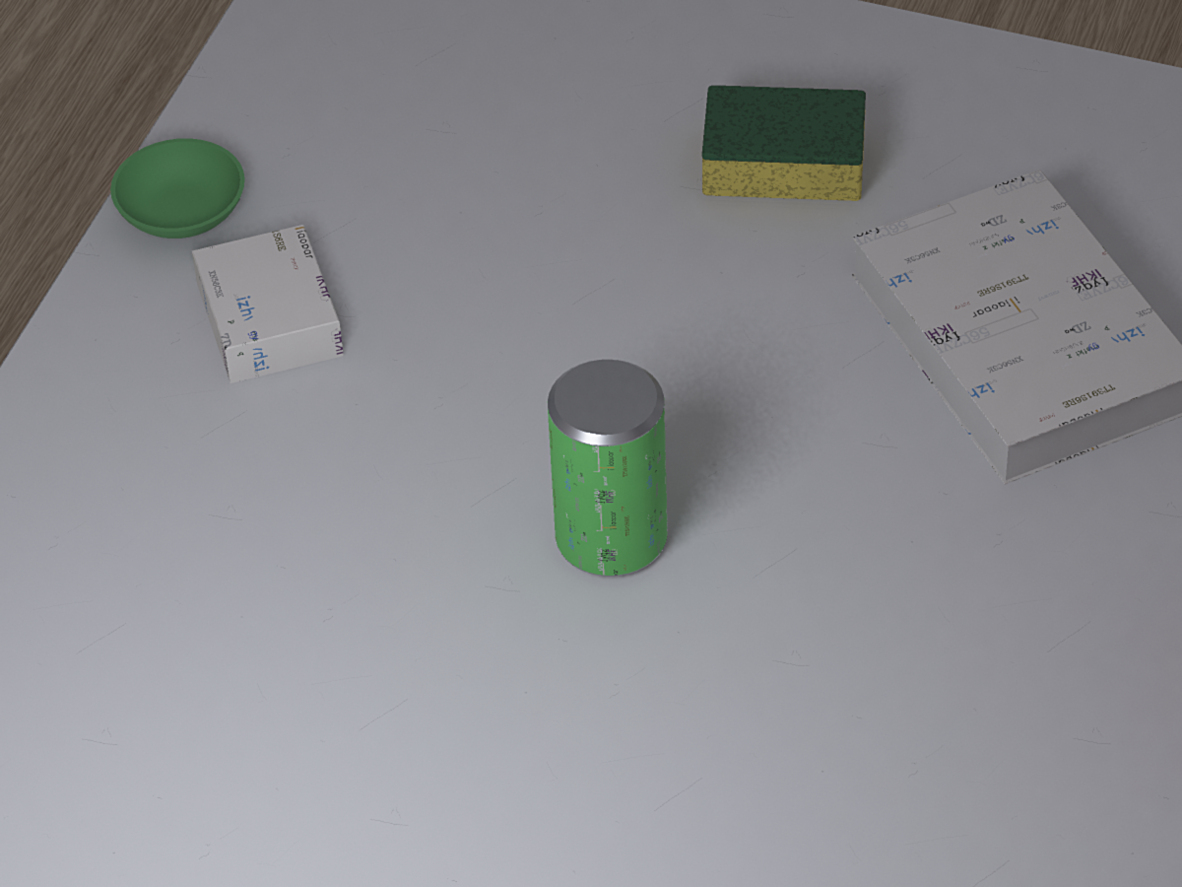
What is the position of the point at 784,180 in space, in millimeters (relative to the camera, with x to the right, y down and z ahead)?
(123, -167, 2276)

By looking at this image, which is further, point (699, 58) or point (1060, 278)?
point (699, 58)

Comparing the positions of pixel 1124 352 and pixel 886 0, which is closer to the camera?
pixel 1124 352

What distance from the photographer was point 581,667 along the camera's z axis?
6.687ft

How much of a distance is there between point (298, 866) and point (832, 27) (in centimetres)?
75.1

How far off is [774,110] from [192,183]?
37.9 cm

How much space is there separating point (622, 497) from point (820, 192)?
34.2 cm

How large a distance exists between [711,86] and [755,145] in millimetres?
62

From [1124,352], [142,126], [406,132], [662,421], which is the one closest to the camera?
[662,421]

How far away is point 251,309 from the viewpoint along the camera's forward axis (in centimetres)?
219.3

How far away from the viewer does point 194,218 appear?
7.509 ft

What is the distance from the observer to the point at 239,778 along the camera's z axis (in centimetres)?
199.3

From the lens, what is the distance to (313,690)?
2033 mm

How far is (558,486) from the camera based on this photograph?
204.3 cm

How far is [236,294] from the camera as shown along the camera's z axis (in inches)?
86.73

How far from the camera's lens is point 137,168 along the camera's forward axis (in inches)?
90.63

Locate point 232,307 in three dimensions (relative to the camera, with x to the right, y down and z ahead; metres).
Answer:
(-0.220, -0.084, 2.196)

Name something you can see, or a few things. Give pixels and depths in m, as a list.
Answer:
- can (608, 466): 2.007 m
- bowl (177, 187): 2.308 m
